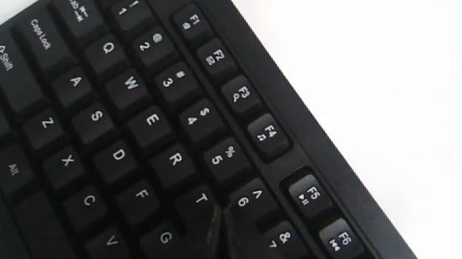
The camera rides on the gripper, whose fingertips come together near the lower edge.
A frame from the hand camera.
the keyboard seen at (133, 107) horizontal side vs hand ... Left.
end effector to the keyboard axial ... 4.9 cm.
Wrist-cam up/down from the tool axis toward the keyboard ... Up.
